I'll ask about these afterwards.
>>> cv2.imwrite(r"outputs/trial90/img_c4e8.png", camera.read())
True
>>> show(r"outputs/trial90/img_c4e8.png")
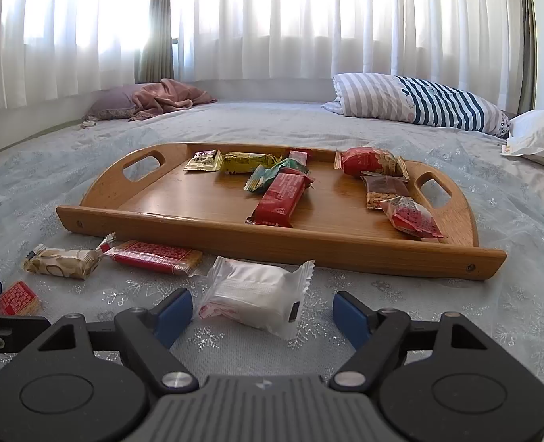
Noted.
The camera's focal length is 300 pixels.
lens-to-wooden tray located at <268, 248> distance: 19.5 centimetres
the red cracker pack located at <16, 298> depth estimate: 13.2 centimetres
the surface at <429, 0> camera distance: 115.8 centimetres
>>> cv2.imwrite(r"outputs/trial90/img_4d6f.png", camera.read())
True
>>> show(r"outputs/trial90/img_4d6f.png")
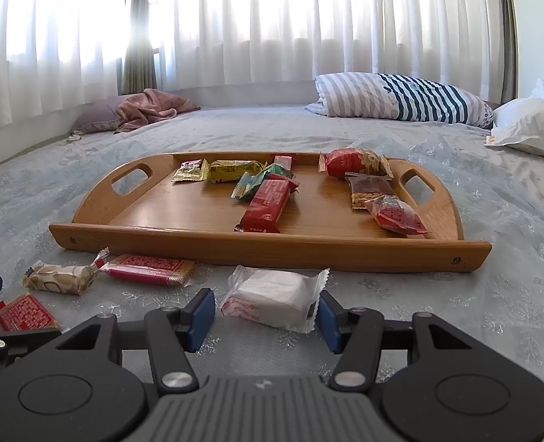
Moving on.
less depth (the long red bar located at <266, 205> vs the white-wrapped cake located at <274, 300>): the white-wrapped cake
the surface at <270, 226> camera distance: 22.9 centimetres
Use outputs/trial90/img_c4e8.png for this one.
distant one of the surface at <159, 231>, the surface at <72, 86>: the surface at <72, 86>
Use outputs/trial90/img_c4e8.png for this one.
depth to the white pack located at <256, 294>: 14.0 centimetres
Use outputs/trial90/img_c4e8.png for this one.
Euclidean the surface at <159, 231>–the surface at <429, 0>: 187.4 centimetres
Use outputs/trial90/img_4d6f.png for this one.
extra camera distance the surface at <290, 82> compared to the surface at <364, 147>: 110.3 centimetres
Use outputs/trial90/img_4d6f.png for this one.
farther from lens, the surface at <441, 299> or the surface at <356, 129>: the surface at <356, 129>
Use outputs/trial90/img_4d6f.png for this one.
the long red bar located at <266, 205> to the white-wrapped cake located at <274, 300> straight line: 12.1 centimetres
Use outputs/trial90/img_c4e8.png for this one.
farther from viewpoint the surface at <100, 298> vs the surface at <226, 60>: the surface at <226, 60>
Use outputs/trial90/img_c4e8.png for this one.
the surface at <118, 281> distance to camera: 17.1 centimetres
